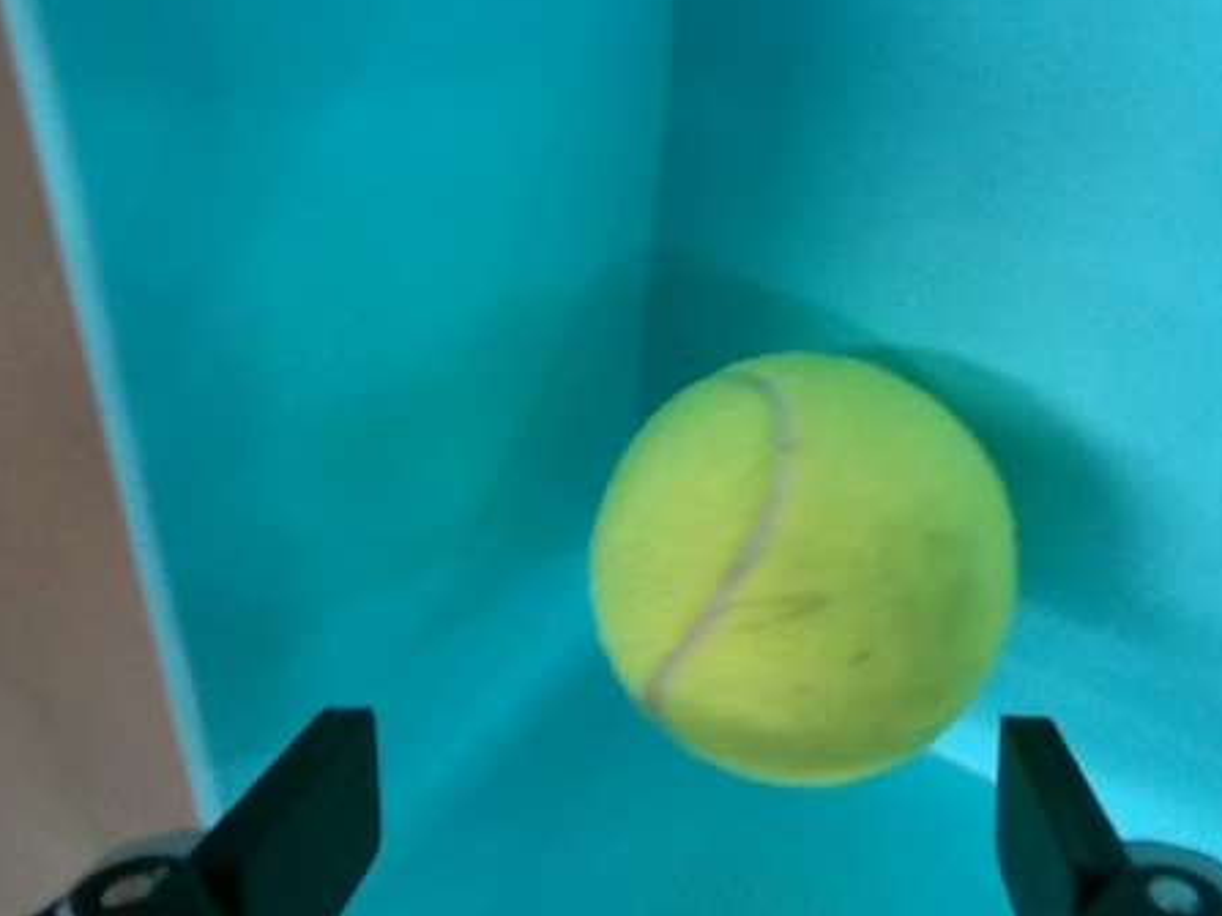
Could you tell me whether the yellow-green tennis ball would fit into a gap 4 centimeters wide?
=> no
